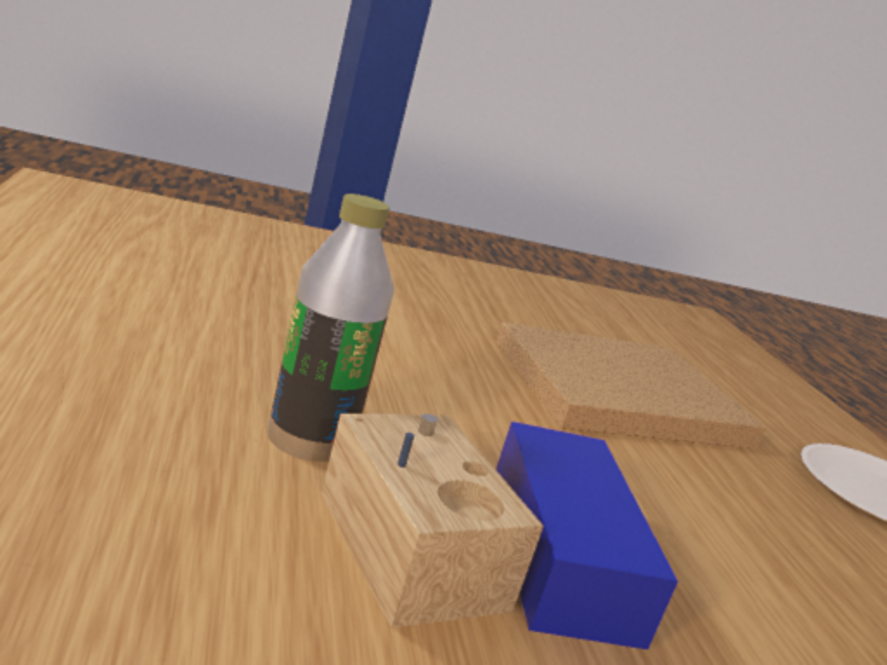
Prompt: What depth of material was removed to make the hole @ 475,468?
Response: about 0.006 metres

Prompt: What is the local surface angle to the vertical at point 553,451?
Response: about 90°

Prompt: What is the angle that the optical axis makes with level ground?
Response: about 20°

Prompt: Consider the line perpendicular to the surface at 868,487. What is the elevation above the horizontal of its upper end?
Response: about 90°

